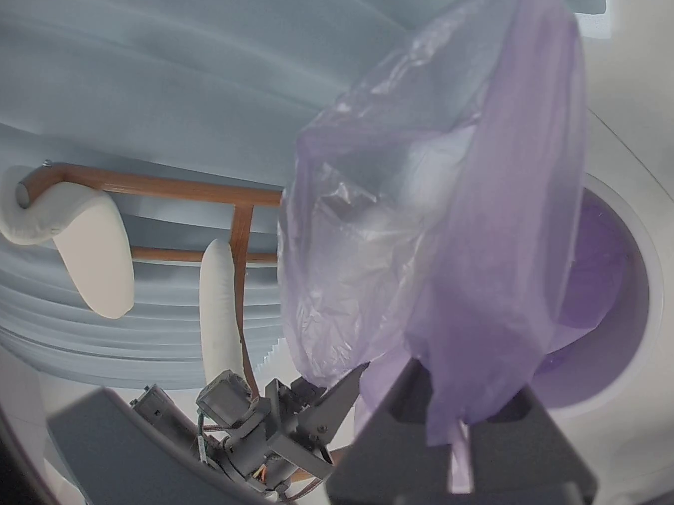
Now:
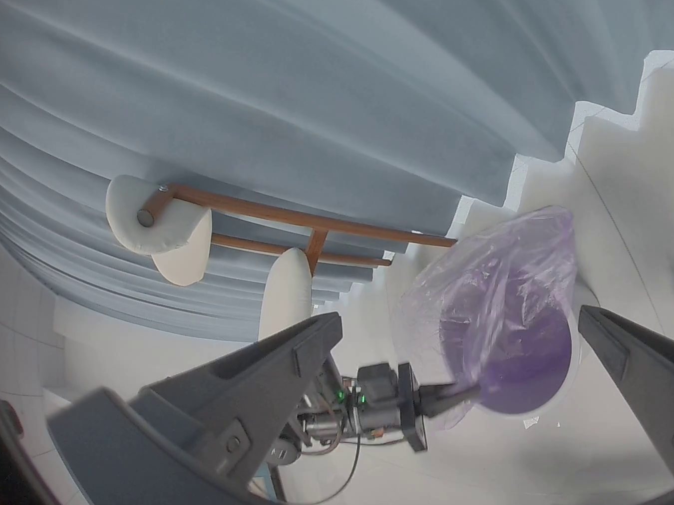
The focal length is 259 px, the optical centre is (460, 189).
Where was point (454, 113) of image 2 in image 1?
[396, 23]
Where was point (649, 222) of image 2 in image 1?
[653, 122]
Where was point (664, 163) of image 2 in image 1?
[652, 57]
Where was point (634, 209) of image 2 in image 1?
[632, 112]
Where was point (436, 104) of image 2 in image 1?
[372, 9]
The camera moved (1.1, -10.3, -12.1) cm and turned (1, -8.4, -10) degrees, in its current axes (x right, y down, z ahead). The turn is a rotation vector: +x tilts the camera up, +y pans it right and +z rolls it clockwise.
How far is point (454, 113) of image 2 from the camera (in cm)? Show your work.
In image 1: (396, 23)
Lens distortion: too large to triangulate
Depth by eye ≈ 46.3 cm
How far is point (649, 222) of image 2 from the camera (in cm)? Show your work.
In image 1: (653, 122)
Lens distortion: too large to triangulate
Depth by eye ≈ 41.7 cm
